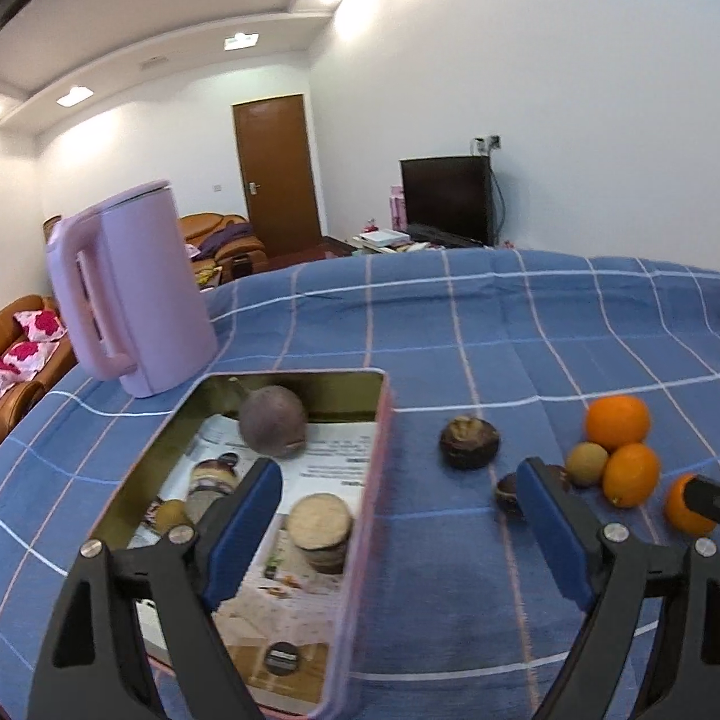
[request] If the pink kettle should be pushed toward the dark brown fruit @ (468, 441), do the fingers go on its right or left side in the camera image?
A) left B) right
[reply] A
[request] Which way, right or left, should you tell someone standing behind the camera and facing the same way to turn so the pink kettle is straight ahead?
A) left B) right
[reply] A
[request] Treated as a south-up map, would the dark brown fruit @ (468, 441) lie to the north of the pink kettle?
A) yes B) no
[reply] A
